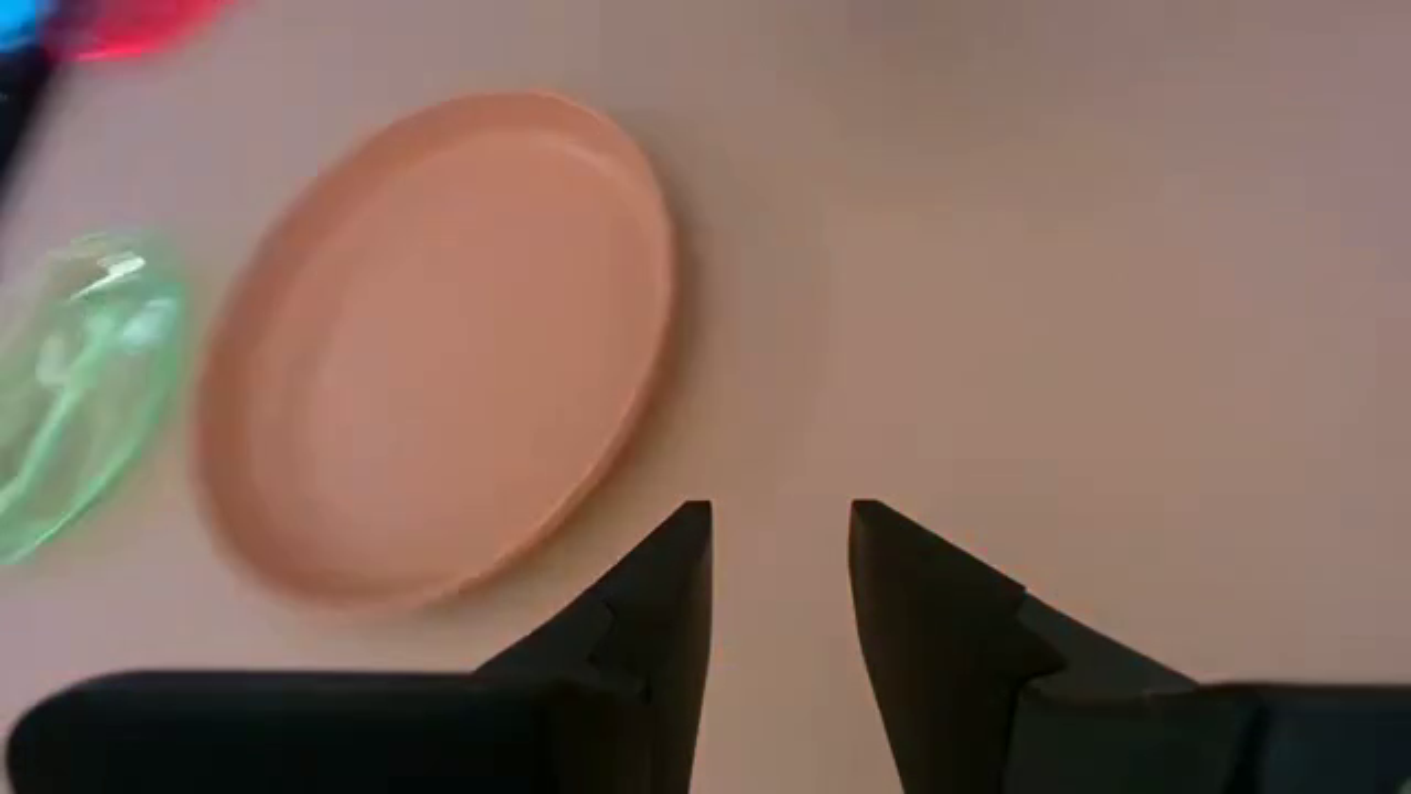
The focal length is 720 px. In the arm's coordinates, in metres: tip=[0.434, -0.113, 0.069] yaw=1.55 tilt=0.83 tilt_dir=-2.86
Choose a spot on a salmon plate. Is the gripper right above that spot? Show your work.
Salmon plate: at (442, 331)
Spot straight below the gripper: (854, 607)
Gap right in the picture ≈ -0.138 m
Gap up in the picture ≈ 0.104 m
Picture right, in the arm's axes = (cos(yaw), sin(yaw)) = (cos(1.55), sin(1.55)) = (0.021, 1.000)
Picture up, in the arm's axes = (-sin(yaw), cos(yaw)) = (-1.000, 0.021)
Move = gap right × picture right + gap up × picture up = -0.138 × (0.021, 1.000) + 0.104 × (-1.000, 0.021) = (-0.107, -0.136) m
New position = tip + move = (0.434, -0.113) + (-0.107, -0.136) = (0.327, -0.249) m
Distance to move = √((-0.107)² + (-0.136)²) = 0.173 m
Lined up (within 0.02 m)? 0.173 ≥ 0.02, so no
